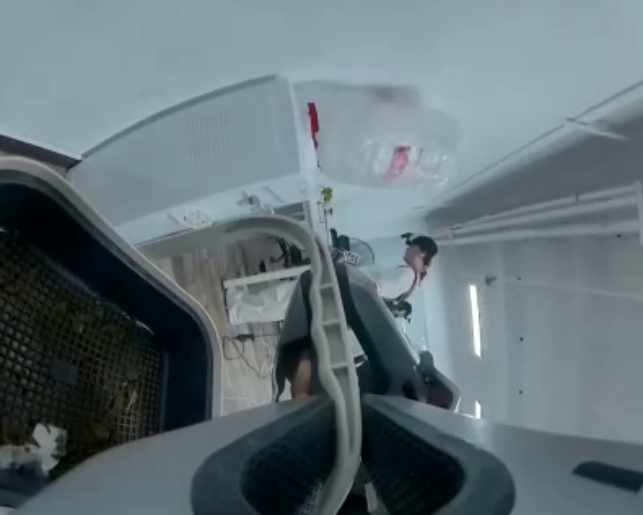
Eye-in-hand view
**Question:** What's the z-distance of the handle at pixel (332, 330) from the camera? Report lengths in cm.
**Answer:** 10.8 centimeters

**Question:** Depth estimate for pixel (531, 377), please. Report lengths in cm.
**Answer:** 227.6 centimeters

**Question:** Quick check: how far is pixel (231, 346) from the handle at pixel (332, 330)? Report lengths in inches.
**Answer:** 68.7 inches

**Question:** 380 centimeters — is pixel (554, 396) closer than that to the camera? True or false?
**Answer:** true

